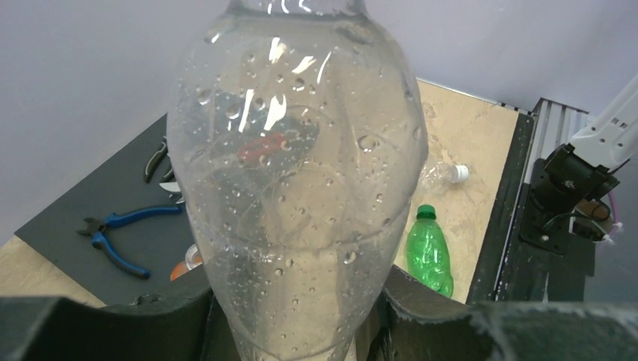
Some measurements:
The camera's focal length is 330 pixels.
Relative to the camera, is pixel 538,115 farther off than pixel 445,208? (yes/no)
Yes.

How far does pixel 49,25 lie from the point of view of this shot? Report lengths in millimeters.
483 millimetres.

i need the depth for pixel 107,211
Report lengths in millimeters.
518 millimetres.

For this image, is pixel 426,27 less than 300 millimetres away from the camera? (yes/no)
No.

